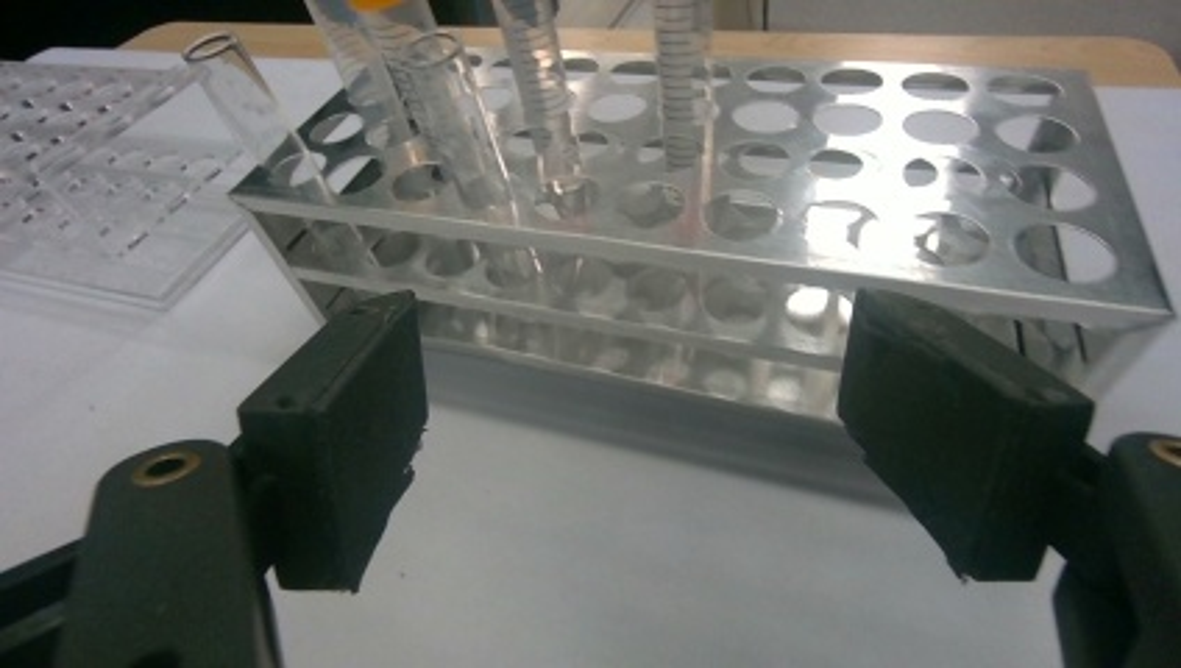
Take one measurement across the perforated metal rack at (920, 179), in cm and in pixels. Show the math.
Physical size ≈ 24.2 cm
Edge pixels: (256, 218), (1150, 250)
Size in the image = √((1150 − 256)² + (250 − 218)²) = 895 px
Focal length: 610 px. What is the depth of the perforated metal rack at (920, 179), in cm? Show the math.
Depth = focal length × physical size / size in the image = 610 × 24.2 / 895 = 16.5 cm
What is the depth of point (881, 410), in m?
0.09
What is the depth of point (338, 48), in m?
0.20
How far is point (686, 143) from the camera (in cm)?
17.4
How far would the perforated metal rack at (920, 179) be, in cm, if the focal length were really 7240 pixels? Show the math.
Depth = focal length × physical size / size in the image = 7240 × 24.2 / 895 = 195.8 cm
